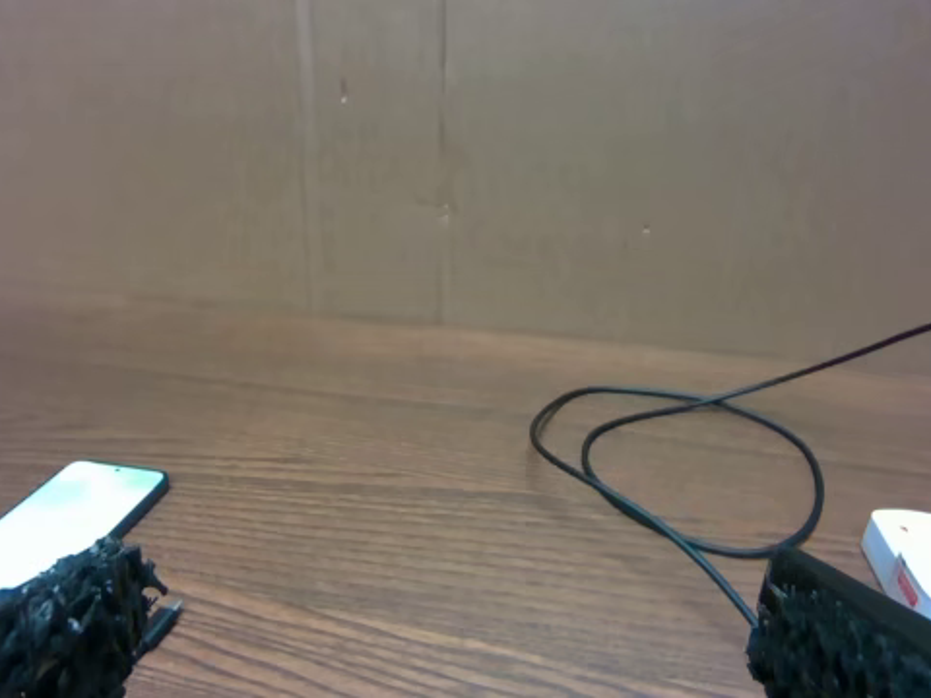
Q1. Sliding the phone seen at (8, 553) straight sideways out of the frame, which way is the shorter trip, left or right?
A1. Left

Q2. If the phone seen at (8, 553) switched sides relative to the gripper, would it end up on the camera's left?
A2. No

